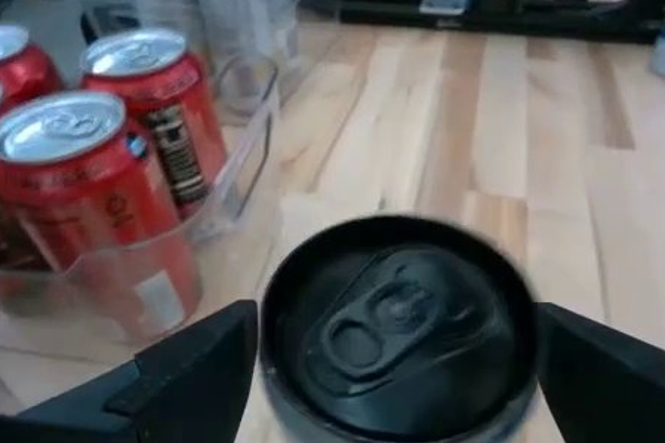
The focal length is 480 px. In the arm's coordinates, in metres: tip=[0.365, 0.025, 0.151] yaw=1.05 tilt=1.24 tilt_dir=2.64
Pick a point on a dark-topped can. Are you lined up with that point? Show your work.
Dark-topped can: at (396, 334)
Spot straight below the gripper: (396, 325)
Gap right in the image ≈ -0.001 m
Gap up in the image ≈ -0.010 m
Image right, in the arm's axes = (cos(yaw), sin(yaw)) = (cos(1.05), sin(1.05)) = (0.498, 0.867)
Image up, in the arm's axes = (-sin(yaw), cos(yaw)) = (-0.867, 0.498)
Move = gap right * image right + gap up * image up = -0.001 * (0.498, 0.867) + (-0.010) * (-0.867, 0.498) = (0.008, -0.006) m
New position = tip + move = (0.365, 0.025) + (0.008, -0.006) = (0.373, 0.019) m
Distance to move = sqrt(0.008^2 + (-0.006)^2) = 0.010 m
Lined up (within 0.02 m)? 0.010 < 0.02, so yes
